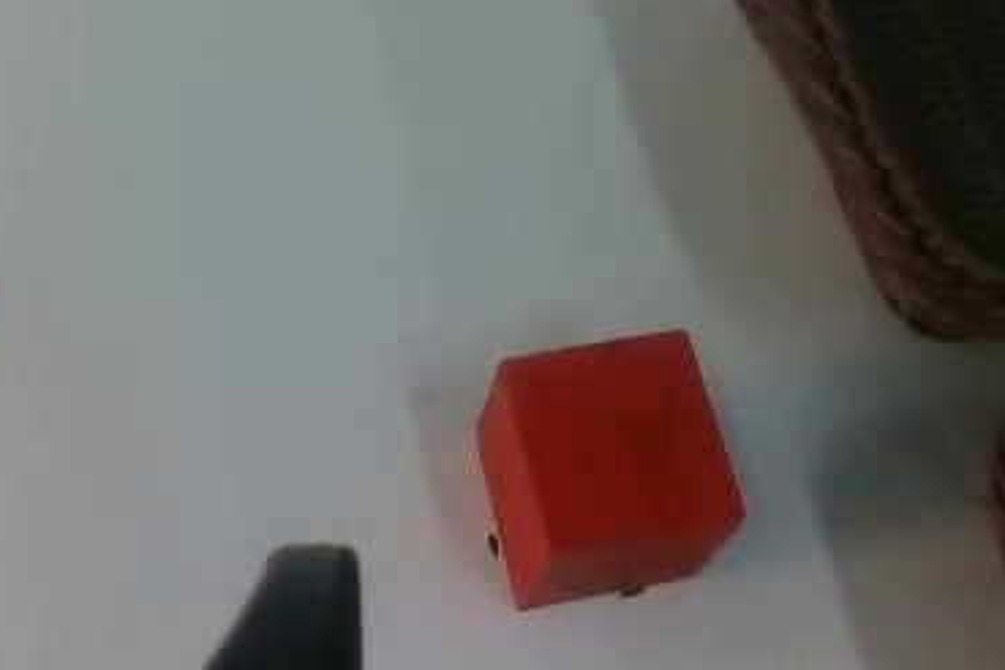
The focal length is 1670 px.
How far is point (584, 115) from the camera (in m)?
0.498
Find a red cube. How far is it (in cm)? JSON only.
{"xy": [611, 467], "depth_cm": 39.1}
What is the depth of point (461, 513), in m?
0.433
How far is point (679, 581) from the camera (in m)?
0.430
